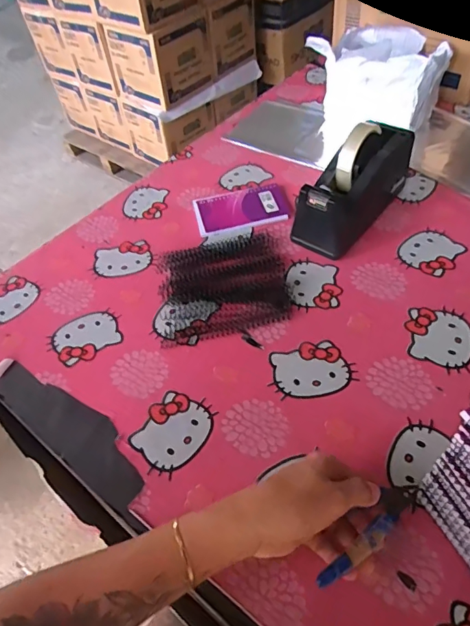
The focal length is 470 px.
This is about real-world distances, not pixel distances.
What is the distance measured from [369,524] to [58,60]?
2725 mm

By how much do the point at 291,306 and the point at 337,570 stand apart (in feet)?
1.000

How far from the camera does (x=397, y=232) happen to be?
0.653 metres

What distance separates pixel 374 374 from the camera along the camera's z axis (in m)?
0.507

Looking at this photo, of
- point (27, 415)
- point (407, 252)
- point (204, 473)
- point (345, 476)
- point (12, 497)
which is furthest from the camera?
point (12, 497)

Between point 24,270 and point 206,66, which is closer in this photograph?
point 24,270

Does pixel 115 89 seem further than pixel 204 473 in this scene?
Yes

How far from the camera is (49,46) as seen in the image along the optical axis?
2.407m

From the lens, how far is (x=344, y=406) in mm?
488

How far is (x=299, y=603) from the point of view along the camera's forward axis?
1.236 feet

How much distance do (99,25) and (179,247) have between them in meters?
1.815

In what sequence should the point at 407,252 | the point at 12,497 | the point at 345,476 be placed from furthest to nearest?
the point at 12,497, the point at 407,252, the point at 345,476

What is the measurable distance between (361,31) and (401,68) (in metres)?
0.171

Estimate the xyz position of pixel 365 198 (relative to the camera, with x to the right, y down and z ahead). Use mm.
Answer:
(175, -154, 625)

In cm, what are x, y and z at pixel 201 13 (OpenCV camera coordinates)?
(-14.3, -128.6, 199.6)

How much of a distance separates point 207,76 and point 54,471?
6.882ft

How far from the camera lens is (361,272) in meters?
0.607

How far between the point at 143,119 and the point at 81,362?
1.952 meters

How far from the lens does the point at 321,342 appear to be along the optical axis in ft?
1.771

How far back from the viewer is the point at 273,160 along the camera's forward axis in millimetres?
813

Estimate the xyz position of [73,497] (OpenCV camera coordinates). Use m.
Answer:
(-0.158, 0.181, 0.455)

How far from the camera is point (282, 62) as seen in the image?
250.8 centimetres

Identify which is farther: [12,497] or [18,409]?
[12,497]
